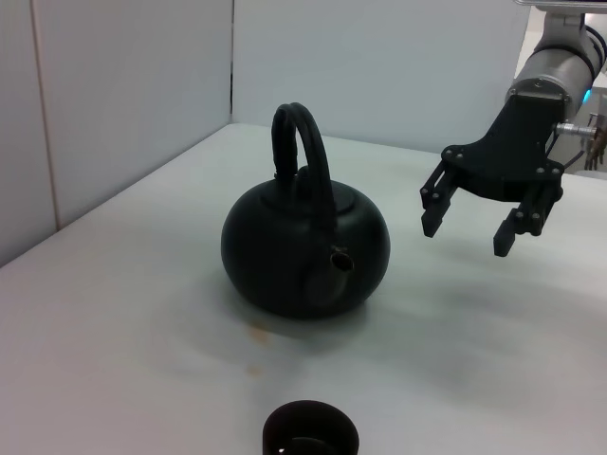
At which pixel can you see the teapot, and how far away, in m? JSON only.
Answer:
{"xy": [304, 251], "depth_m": 0.390}

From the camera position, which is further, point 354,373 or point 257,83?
point 257,83

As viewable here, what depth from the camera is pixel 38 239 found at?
529mm

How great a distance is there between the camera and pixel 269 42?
83.3cm

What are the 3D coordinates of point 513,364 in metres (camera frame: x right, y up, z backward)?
(0.154, -0.096, -0.416)

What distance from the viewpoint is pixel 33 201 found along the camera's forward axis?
0.51 meters

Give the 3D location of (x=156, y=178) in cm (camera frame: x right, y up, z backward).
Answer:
(-16.3, 6.0, -67.6)

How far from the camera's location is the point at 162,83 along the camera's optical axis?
2.219ft

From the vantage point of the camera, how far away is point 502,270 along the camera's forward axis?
0.54m

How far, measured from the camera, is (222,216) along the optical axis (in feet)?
1.97

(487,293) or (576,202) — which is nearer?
(487,293)

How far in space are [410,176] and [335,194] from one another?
0.33 metres

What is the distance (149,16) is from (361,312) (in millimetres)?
397

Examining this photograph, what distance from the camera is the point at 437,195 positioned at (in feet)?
1.36

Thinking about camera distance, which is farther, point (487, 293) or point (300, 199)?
point (487, 293)

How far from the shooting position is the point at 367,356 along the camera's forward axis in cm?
41.1

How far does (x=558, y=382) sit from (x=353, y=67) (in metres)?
0.54

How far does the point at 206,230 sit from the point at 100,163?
0.13m
